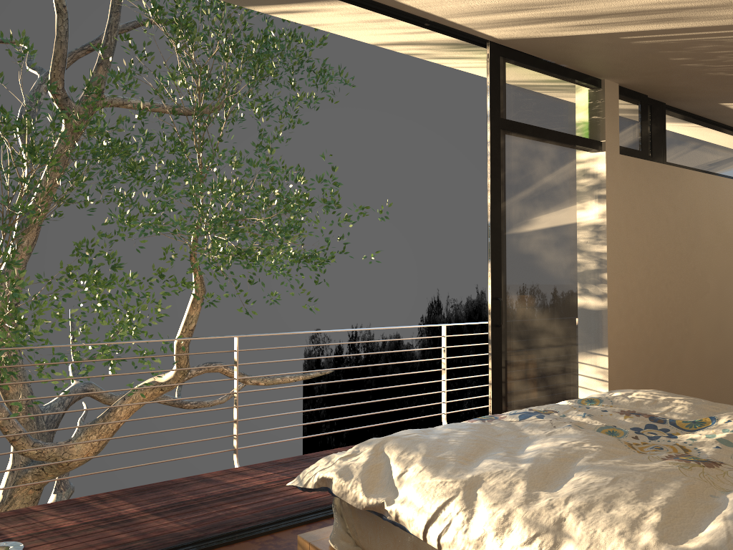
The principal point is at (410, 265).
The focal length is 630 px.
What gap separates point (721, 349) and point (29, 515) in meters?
4.94

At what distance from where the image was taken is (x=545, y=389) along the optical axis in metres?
3.90

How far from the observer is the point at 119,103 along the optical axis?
10208 mm

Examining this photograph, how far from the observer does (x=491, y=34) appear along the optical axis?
3.53 m

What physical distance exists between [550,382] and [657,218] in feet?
5.32

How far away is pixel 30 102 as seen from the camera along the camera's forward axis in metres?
11.8

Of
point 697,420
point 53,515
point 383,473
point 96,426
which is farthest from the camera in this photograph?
point 96,426

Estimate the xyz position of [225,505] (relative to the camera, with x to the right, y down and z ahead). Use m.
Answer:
(-0.90, 1.16, 3.06)

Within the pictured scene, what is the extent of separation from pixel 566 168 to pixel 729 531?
10.3 feet

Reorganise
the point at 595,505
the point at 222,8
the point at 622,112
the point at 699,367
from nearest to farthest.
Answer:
the point at 595,505 → the point at 622,112 → the point at 699,367 → the point at 222,8

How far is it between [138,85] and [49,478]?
652 centimetres

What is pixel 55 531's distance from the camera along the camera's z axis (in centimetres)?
273

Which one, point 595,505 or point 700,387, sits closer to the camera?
point 595,505

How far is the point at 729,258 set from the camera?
538cm

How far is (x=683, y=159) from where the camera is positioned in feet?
16.8

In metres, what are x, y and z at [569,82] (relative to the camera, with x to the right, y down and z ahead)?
(1.04, -1.19, 4.12)

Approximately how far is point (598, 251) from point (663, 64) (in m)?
1.23

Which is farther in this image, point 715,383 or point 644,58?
point 715,383

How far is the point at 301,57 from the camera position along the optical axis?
7127 mm

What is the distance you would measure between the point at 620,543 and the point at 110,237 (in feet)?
23.8

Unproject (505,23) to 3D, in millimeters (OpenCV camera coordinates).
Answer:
(492, -1262, 3297)

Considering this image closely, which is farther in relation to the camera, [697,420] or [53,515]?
[53,515]

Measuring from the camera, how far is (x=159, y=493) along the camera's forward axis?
3.23 metres
